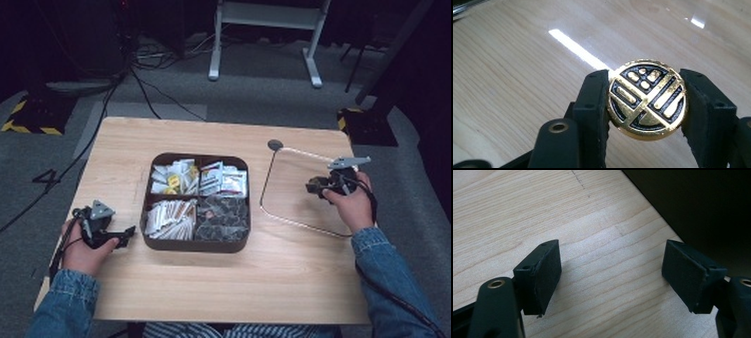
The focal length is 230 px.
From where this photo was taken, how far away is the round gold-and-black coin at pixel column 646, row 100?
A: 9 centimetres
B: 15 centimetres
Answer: A
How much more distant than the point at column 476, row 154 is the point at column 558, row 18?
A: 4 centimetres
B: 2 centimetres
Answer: A
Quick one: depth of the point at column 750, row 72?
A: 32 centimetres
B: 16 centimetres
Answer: B
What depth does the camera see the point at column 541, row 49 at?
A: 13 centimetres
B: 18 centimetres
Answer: B
